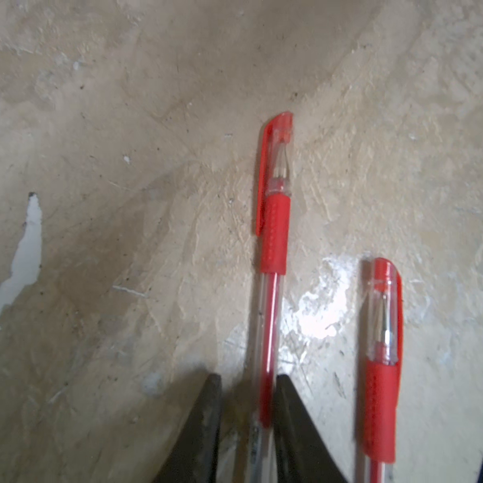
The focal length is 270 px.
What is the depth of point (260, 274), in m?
0.109
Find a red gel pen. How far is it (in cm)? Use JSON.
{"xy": [385, 290], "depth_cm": 10.5}
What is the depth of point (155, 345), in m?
0.100
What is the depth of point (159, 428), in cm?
9.4
